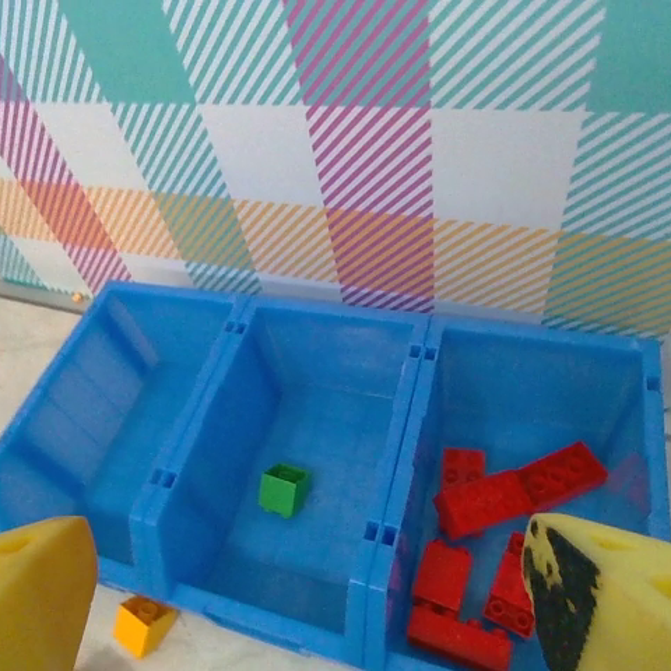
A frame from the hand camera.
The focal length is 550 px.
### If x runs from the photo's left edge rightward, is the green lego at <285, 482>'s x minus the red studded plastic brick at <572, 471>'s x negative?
yes

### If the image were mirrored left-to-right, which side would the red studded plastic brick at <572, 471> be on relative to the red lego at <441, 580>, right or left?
left

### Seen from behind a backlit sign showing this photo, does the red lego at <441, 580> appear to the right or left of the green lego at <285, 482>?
left

